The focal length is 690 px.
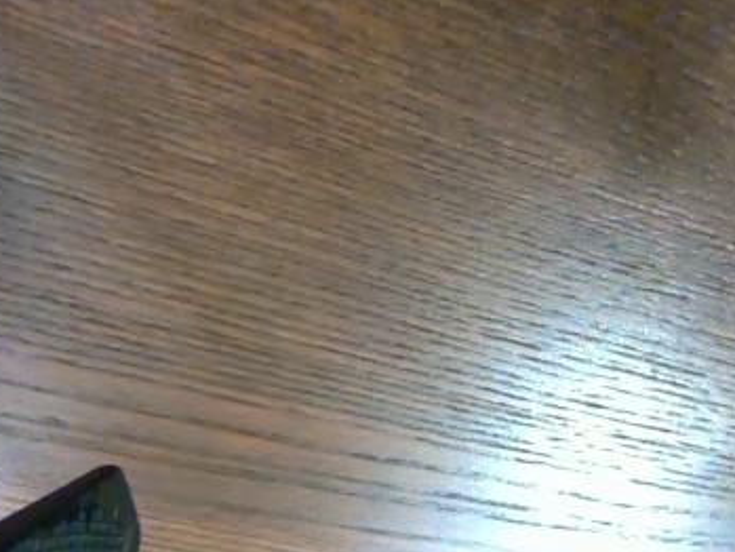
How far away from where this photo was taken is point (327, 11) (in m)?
0.10

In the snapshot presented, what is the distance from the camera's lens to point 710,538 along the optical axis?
5.84 inches

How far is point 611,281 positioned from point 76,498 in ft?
0.28

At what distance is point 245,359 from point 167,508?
0.04 m

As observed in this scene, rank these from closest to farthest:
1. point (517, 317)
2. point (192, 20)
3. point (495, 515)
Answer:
1. point (192, 20)
2. point (517, 317)
3. point (495, 515)

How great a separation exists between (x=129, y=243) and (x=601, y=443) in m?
0.10

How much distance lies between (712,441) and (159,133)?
0.392ft

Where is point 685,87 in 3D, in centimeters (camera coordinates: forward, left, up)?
(9.8, -4.9, 2.9)

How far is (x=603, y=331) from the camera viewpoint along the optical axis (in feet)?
0.40

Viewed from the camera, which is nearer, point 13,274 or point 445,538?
point 13,274

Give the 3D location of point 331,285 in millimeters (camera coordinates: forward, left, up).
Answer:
(120, 6, -2)

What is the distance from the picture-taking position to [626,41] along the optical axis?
9.6 centimetres

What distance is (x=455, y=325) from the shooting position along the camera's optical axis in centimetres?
12.3

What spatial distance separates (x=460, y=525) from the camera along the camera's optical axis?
14.8cm

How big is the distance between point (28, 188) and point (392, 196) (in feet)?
0.18

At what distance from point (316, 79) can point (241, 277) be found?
3.7cm

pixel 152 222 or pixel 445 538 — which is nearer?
pixel 152 222

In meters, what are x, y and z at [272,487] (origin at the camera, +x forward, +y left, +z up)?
(0.145, 0.019, -0.043)

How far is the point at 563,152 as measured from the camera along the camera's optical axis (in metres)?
0.10

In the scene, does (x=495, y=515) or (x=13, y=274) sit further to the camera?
(x=495, y=515)

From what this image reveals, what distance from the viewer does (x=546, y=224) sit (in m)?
0.11

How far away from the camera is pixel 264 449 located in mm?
140

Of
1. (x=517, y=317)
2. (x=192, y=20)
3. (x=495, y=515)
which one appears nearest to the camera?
(x=192, y=20)
